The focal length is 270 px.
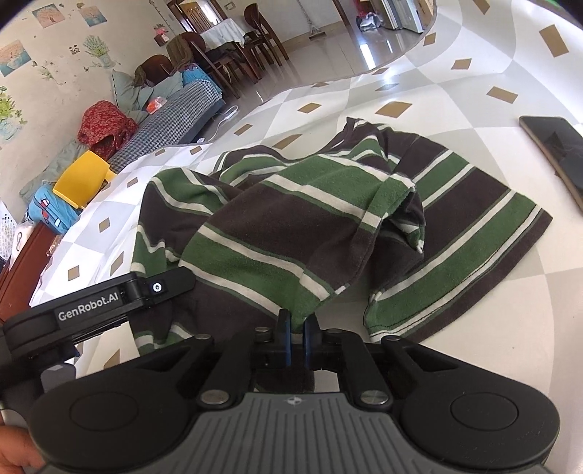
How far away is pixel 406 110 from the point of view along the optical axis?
31.0cm

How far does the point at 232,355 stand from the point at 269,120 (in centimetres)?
60.3

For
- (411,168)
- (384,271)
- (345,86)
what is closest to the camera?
(384,271)

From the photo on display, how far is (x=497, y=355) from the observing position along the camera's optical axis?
0.386ft

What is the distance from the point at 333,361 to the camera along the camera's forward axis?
9.2cm

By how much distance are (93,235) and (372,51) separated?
225.8 cm

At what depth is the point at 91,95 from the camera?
4.788ft

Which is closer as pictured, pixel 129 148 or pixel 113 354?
pixel 113 354

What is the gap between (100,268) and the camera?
1.771 feet

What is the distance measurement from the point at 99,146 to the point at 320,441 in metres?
1.725

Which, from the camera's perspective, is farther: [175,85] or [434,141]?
[175,85]

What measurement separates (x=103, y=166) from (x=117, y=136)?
374mm

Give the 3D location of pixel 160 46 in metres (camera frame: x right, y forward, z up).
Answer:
(-1.594, 2.248, 2.474)

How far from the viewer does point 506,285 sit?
0.136 metres

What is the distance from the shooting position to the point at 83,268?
2.032ft

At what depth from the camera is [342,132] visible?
0.325 metres

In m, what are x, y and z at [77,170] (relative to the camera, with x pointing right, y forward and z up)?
(-0.910, 0.836, 0.347)

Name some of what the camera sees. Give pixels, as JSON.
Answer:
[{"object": "phone", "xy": [557, 146]}]
